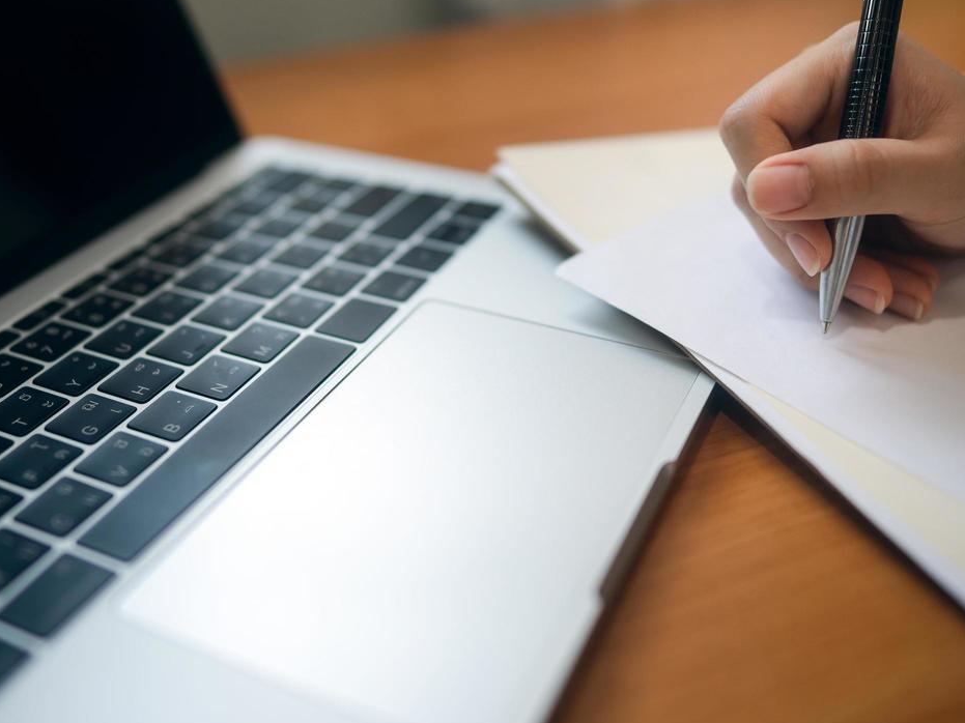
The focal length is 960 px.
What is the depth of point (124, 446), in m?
0.218
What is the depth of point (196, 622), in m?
0.181
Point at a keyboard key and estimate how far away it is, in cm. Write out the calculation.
Position in the image: (213, 450)
Edge pixels: (97, 550), (341, 343)
Apparent size = sqrt((341 - 97)**2 + (550 - 343)**2) = 320 px
Physical size ~ 7.2 cm
Distance = focal length * physical size / apparent size = 960 * 7.2 / 320 = 21.6 cm
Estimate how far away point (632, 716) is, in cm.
17.6
